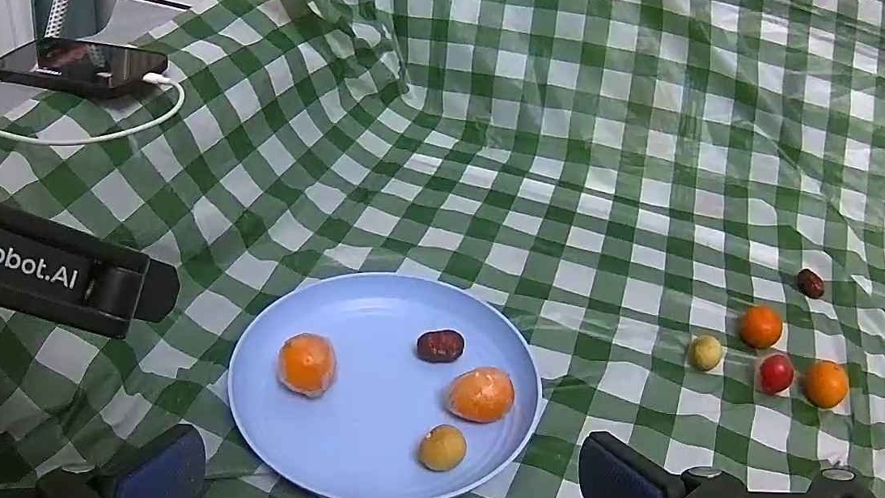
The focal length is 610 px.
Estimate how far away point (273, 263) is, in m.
0.488
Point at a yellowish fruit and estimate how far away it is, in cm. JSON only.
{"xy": [440, 449], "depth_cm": 33.9}
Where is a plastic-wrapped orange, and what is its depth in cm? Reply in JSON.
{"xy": [306, 365], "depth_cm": 36.9}
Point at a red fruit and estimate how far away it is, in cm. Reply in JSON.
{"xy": [772, 372], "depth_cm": 38.5}
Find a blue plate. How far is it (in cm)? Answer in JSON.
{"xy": [346, 445], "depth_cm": 35.7}
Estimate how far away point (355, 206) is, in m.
0.561
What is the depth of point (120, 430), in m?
0.341
